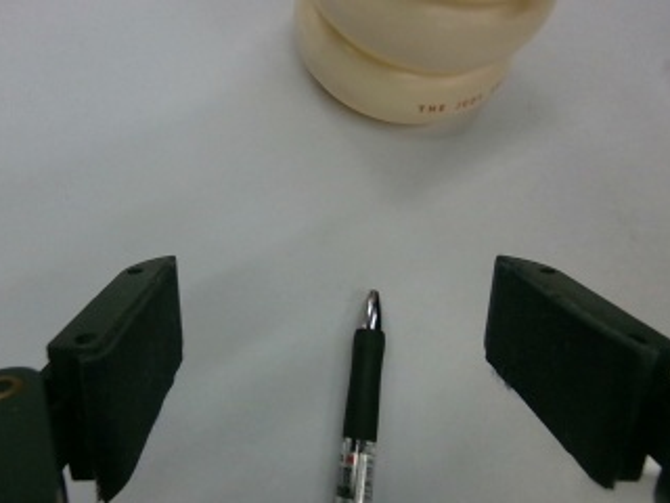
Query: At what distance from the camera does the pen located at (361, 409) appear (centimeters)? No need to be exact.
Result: 15
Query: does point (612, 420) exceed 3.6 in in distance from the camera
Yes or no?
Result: No.
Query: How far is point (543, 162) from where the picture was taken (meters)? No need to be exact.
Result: 0.22
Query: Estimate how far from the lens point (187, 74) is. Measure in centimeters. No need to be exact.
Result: 21
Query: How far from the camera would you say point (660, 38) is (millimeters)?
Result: 271
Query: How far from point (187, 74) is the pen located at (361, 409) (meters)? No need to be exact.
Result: 0.17
